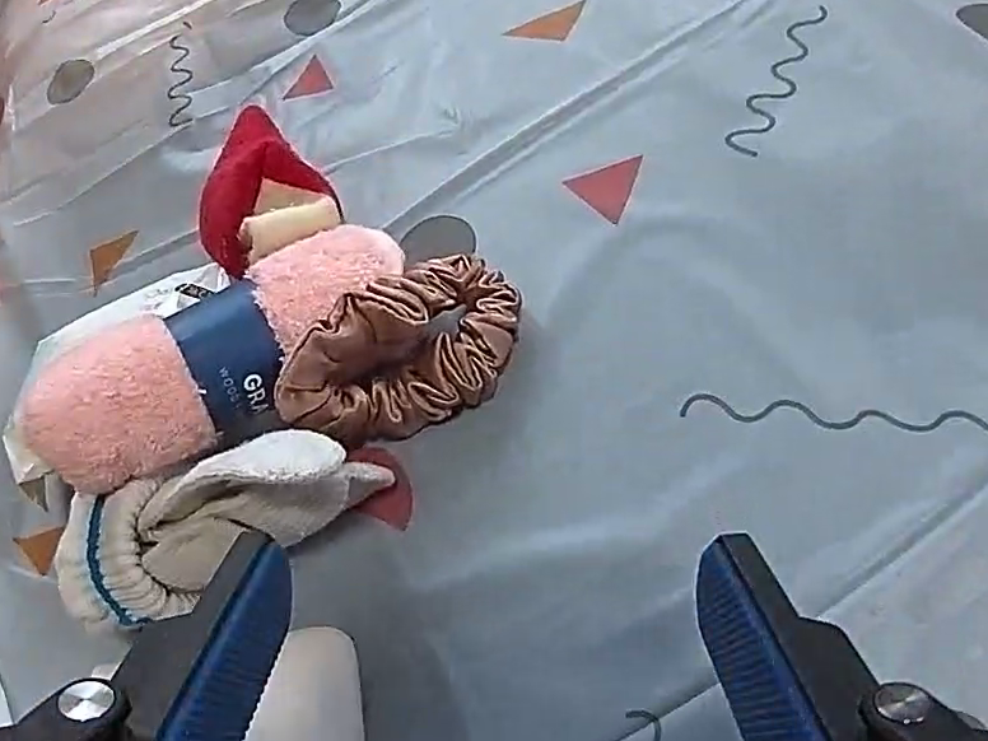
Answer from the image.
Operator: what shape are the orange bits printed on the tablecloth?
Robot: triangles
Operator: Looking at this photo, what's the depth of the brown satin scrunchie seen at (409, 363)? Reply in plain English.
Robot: Around 0.224 m.
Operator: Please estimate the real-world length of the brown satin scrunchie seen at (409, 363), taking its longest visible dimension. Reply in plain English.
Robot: Maybe 0.077 m.
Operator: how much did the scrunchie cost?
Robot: can't tell from the photo
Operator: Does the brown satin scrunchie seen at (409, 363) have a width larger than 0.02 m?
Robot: yes
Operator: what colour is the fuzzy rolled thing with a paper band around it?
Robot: it's a soft pink.
